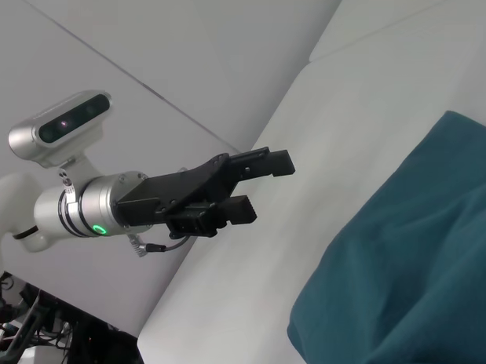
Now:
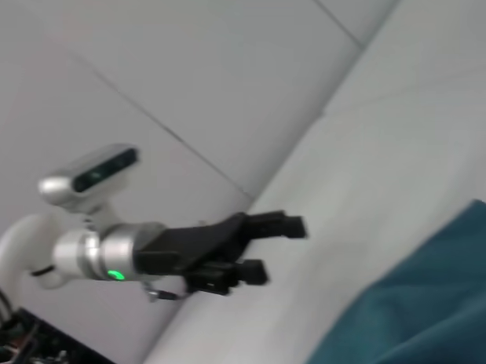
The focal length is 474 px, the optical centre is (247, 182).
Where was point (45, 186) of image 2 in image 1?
[13, 139]
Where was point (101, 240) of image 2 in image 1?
[80, 194]
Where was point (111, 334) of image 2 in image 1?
[109, 298]
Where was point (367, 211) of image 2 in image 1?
[356, 149]
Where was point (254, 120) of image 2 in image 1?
[238, 72]
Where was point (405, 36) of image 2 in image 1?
out of view
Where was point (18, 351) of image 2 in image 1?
[21, 325]
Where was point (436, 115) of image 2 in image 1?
[424, 44]
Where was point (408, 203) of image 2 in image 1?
[398, 135]
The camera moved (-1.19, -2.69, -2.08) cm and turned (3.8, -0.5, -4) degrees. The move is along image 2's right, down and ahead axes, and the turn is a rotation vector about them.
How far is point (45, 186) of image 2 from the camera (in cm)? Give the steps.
Same point in image 1: (13, 139)
Lens distortion: small
With the camera's turn undone = (13, 139) rotated by (-3.8, 0.5, 4) degrees = (22, 155)
Parallax in y = 155 − 186 = -31 px
Pixels from centre = 155 − 182 = -27 px
Depth = (focal length × move down − pixels from centre × move ahead) ÷ parallax = (474 × (-2.69) − (-27) × (-2.08)) ÷ (-31) = (-1275.06 − 56.16) ÷ (-31) = -1331.22 ÷ (-31) = 42.9 cm
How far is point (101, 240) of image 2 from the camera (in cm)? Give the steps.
Same point in image 1: (80, 194)
Lens distortion: small
With the camera's turn undone = (80, 194) rotated by (-3.8, 0.5, 4) degrees = (83, 214)
Parallax in y = 214 − 240 = -26 px
Pixels from centre = 214 − 182 = 32 px
Depth = (focal length × move down − pixels from centre × move ahead) ÷ parallax = (474 × (-2.69) − 32 × (-2.08)) ÷ (-26) = (-1275.06 − (-66.56)) ÷ (-26) = -1208.5 ÷ (-26) = 46.5 cm
